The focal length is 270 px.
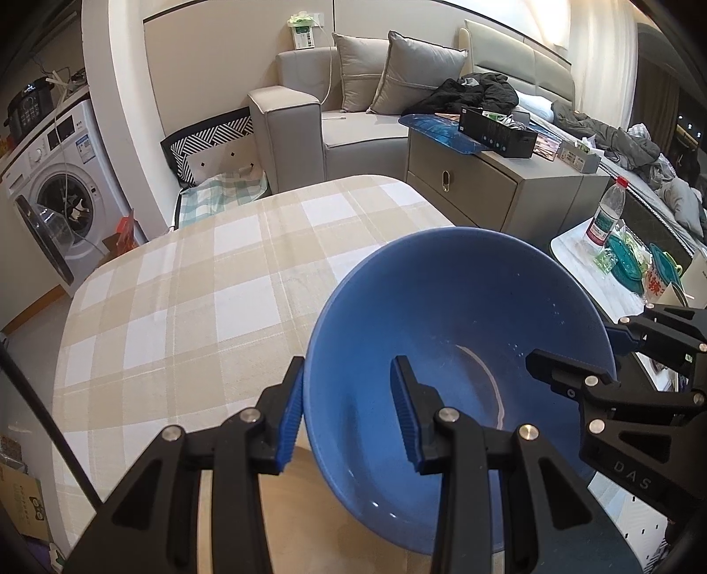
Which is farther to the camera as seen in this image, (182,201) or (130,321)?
(182,201)

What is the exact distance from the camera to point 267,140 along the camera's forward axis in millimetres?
790

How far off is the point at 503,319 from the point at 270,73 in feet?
5.359

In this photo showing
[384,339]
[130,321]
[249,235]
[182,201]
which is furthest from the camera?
[182,201]

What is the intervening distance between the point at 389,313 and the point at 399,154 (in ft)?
3.293

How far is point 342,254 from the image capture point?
0.353 metres

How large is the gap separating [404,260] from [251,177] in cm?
154.7

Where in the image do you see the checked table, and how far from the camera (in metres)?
(199, 283), 0.327 metres

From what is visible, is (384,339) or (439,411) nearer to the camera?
(439,411)

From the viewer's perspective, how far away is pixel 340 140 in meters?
0.889

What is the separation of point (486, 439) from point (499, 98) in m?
1.508

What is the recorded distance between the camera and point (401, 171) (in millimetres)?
1033

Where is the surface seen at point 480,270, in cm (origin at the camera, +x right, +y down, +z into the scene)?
(7.8, -1.3, 14.9)

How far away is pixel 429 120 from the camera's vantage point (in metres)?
0.646

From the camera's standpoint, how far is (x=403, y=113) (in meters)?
1.105

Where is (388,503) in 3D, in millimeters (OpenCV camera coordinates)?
(17, 98, 97)

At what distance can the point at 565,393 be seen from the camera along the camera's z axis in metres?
0.099

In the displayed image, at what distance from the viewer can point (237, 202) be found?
1230mm
